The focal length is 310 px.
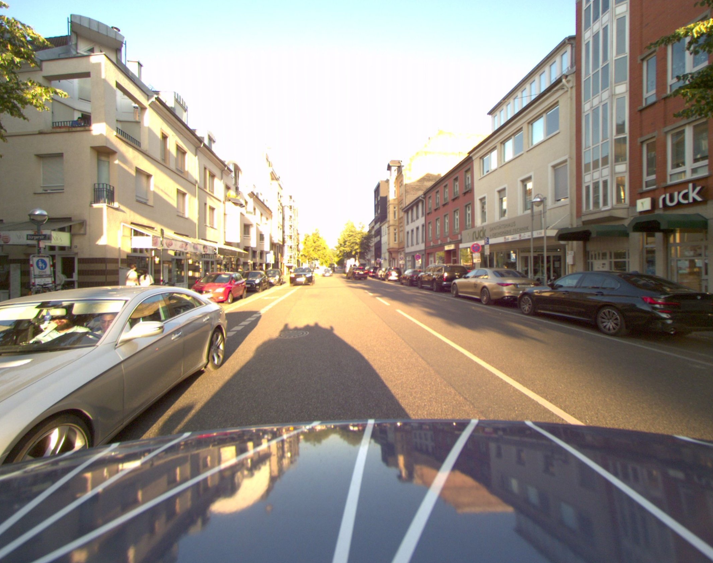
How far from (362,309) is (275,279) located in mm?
18190

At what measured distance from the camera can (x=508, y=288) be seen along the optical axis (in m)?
10.9

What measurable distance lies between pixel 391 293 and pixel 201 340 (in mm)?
14510

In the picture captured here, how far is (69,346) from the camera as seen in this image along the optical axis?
11.9 ft

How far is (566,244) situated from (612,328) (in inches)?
325

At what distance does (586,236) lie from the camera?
39.3ft

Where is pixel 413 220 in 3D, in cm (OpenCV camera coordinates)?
(769, -810, 3977)

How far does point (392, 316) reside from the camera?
31.5 ft

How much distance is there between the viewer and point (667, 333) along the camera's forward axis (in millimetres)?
5463

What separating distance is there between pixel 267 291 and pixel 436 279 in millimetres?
11847

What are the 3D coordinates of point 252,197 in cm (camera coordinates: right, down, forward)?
(-1230, -1012, 3698)

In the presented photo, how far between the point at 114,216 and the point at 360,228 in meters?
46.0

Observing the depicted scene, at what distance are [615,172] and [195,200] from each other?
76.7 ft

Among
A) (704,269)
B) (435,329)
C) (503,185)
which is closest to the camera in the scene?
(435,329)

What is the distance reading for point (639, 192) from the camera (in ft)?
32.4

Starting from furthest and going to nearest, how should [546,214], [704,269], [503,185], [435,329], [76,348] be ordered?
[503,185] → [546,214] → [704,269] → [435,329] → [76,348]

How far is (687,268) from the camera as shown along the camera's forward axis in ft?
28.7

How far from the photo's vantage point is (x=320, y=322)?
29.8 feet

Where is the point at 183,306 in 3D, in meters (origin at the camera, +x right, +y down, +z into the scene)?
(-2.36, 0.33, 4.39)

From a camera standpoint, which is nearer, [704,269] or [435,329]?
[435,329]

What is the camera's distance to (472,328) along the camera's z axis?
787 cm

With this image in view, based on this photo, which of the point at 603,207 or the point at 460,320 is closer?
the point at 460,320
